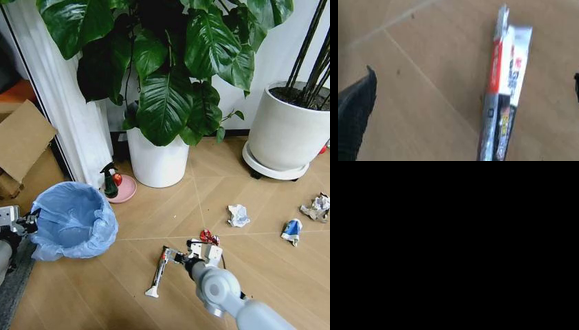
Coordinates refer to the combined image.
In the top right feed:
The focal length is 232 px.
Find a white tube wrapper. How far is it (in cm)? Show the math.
Position in the image: (499, 119)
Edges: (482, 118), (513, 123)
Span in pixels = √((513 − 482)² + (123 − 118)²) = 31 px
Physical span ≈ 3.2 cm
Distance = focal length × physical span / span in pixels = 232 × 3.2 / 31 = 23.9 cm
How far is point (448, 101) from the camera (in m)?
0.285
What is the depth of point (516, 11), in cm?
25.2
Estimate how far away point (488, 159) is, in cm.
22.3
